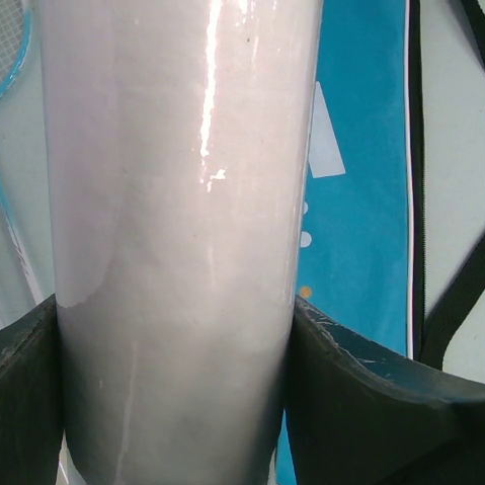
How far away is the long white tube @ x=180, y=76 from the hand's fingertips? [cm] Digits only.
Answer:
8.5
